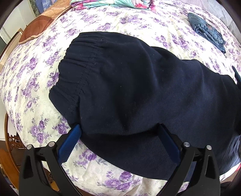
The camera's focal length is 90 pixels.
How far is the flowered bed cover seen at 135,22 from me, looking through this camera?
About 18.1 centimetres from the camera.
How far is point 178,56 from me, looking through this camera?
About 15.9 centimetres from the camera.
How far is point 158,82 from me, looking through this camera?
About 9.2 centimetres from the camera.
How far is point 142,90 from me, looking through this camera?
About 9.1 centimetres from the camera.
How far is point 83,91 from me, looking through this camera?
About 9.7 centimetres from the camera.
